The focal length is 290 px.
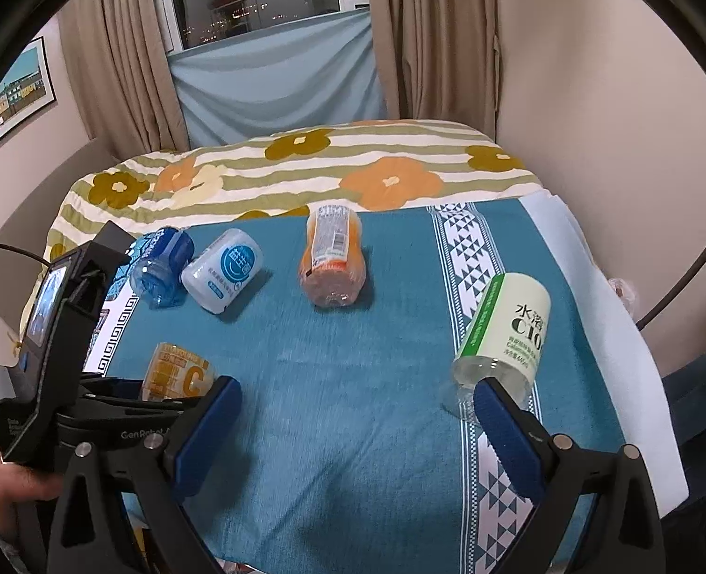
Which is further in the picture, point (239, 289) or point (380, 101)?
point (380, 101)

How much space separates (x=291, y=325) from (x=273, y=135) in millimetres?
1141

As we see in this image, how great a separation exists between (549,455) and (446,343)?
6.85 inches

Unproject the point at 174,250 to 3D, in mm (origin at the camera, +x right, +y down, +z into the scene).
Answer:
(-214, -45, 295)

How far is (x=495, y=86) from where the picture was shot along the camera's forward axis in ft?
3.14

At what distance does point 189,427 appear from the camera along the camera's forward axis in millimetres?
70

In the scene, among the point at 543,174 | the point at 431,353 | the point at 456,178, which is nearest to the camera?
the point at 431,353

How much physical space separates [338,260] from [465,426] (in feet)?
0.53

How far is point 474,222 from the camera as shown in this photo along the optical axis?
329mm

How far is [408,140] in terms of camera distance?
91.3 cm

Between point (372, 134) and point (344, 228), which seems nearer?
point (344, 228)

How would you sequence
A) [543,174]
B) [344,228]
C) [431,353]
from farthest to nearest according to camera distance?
[543,174] > [344,228] > [431,353]

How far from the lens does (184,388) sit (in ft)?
0.58

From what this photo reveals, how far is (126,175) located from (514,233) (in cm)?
150.4

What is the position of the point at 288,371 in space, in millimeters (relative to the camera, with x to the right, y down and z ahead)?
(-54, 70, 229)

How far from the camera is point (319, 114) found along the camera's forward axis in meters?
1.31

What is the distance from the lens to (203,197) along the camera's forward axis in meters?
0.84

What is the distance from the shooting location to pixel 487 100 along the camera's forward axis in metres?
1.03

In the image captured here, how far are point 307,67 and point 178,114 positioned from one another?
2.397 ft

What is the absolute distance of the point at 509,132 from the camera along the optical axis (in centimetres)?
101.1

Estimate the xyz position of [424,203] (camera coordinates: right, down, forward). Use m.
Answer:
(0.175, -0.205, 0.668)

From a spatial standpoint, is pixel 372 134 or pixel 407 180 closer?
pixel 407 180

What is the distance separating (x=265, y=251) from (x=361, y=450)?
24.8 centimetres
